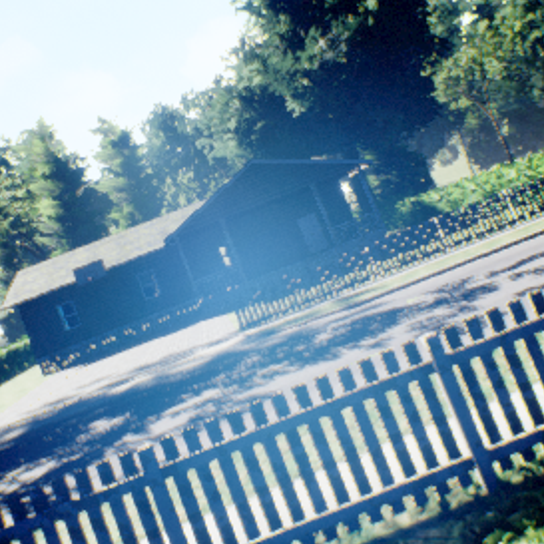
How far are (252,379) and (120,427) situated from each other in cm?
295

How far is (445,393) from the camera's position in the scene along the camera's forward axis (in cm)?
556

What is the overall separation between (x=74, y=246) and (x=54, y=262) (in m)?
28.9

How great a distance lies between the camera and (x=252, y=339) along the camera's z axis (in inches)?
742

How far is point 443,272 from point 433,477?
13415 mm

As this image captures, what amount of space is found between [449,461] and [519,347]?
358 centimetres

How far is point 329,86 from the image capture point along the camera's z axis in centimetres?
4607

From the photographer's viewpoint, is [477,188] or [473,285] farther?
[477,188]

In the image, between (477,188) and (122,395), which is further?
(477,188)

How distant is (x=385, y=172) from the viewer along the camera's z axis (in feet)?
199

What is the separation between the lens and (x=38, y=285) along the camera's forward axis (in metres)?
36.3

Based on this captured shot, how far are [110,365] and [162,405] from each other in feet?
47.3

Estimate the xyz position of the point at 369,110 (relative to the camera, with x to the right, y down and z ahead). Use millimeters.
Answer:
(7353, -12855, 50502)

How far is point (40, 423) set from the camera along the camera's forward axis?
58.7 ft

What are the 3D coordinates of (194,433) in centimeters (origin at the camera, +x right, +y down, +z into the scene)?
(-68, 130, 536)

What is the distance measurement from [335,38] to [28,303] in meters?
27.1

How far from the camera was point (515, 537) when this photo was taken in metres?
4.82

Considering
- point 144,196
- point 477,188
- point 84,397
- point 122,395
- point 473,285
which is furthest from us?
point 144,196

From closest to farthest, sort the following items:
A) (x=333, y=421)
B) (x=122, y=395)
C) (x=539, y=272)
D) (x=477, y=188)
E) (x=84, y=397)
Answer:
(x=333, y=421), (x=539, y=272), (x=122, y=395), (x=84, y=397), (x=477, y=188)

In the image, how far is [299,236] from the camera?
37951 mm

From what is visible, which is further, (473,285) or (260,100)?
(260,100)

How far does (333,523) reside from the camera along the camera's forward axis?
5.46 m

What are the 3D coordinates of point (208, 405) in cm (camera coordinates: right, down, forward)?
(-131, 250, 1246)
